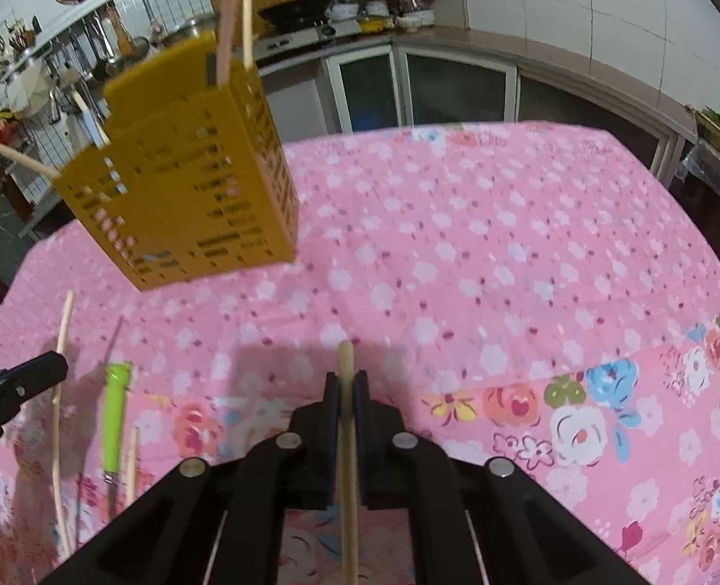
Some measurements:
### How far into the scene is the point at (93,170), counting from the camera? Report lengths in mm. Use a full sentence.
From where the picture was taken, the point at (93,170) is about 133 mm away.

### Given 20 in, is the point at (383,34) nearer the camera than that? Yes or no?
no

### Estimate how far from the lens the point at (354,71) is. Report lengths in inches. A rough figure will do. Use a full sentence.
The point at (354,71) has a depth from the camera of 38 in.

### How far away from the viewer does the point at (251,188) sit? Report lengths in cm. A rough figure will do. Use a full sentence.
Along the camera's viewing axis, the point at (251,188) is 17 cm out.

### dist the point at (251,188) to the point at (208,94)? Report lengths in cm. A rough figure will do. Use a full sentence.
The segment joining the point at (251,188) and the point at (208,94) has a length of 6 cm.

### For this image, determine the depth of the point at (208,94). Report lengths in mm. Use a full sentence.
The point at (208,94) lies at roughly 120 mm from the camera.

